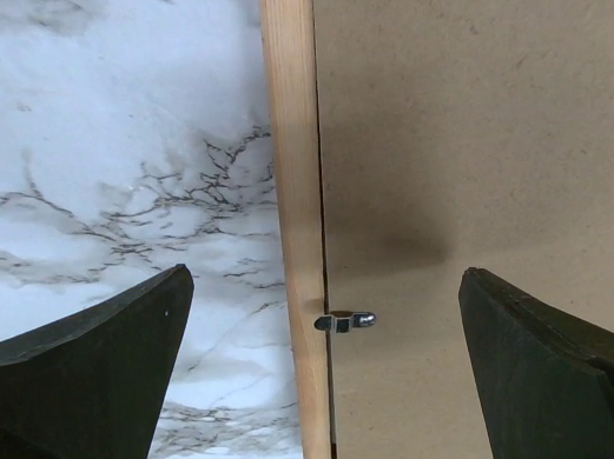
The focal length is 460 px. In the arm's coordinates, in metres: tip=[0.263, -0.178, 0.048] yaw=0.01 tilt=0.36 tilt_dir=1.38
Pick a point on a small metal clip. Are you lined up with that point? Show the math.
Small metal clip: pixel (339, 321)
Where the gripper would land: (326, 259)
Offset right in the picture ≈ 0.004 m
Offset up in the picture ≈ -0.026 m
Picture right, in the arm's axes = (cos(yaw), sin(yaw)) = (cos(0.01), sin(0.01)) = (1.000, 0.010)
Picture up, in the arm's axes = (-sin(yaw), cos(yaw)) = (-0.010, 1.000)
Move = offset right × picture right + offset up × picture up = 0.004 × (1.000, 0.010) + (-0.026) × (-0.010, 1.000) = (0.004, -0.026) m
Goal = tip + move = (0.263, -0.178) + (0.004, -0.026) = (0.267, -0.204) m
Distance to move = √(0.004² + (-0.026)²) = 0.026 m
Lined up (within 0.02 m)? 0.026 ≥ 0.02, so no
